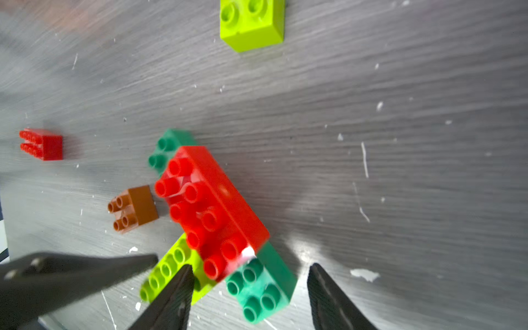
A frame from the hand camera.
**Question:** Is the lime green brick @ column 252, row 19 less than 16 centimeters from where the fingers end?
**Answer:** yes

